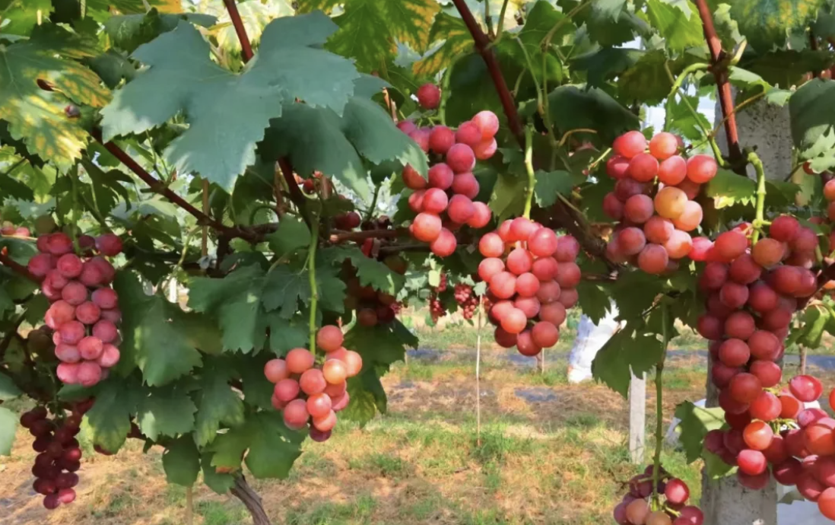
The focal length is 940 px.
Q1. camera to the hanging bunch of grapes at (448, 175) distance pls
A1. 0.776 metres.

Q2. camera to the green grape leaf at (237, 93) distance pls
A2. 0.696 metres.

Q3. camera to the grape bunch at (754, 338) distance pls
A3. 0.764 metres.

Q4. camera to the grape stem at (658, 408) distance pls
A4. 0.844 metres.

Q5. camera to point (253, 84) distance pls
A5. 0.701 metres.

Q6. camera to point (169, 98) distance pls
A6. 0.702 metres.

